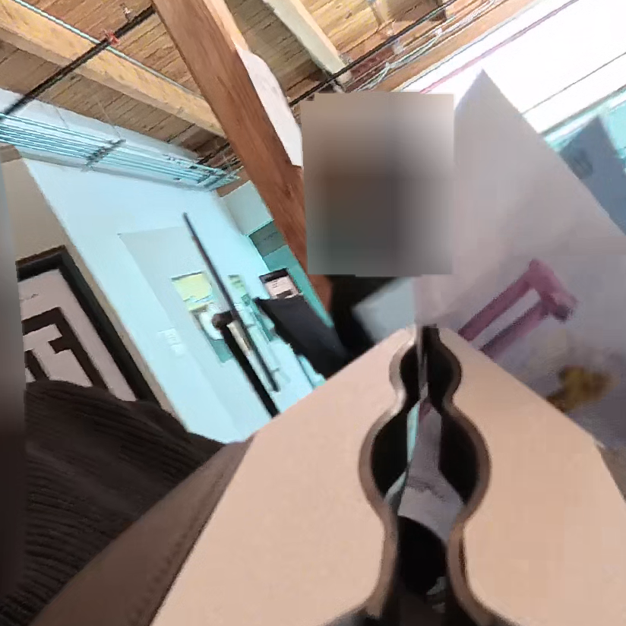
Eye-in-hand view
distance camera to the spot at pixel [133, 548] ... 0.079 m.
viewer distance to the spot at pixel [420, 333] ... 0.128 m.
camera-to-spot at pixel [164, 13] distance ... 2.225 m.
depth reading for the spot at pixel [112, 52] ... 4.938 m.
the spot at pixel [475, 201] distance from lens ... 0.128 m.
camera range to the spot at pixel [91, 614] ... 0.071 m.
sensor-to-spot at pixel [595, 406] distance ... 0.136 m.
